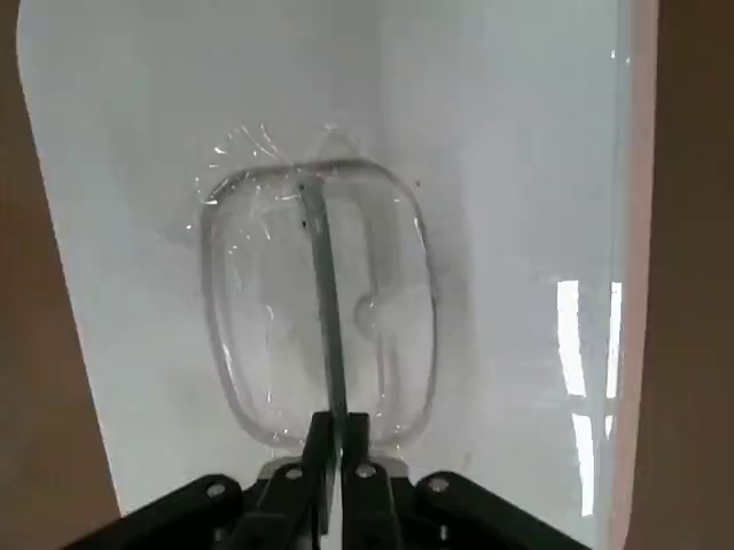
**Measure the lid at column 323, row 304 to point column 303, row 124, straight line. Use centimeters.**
approx. 7.0cm

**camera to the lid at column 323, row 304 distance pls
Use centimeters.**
approx. 18.0cm

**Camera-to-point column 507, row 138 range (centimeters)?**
approx. 15.9cm

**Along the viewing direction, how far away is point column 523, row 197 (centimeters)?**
approx. 16.3cm

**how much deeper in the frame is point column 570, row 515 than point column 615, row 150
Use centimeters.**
approx. 3.3cm

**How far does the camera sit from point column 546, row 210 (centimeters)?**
approx. 16.3cm

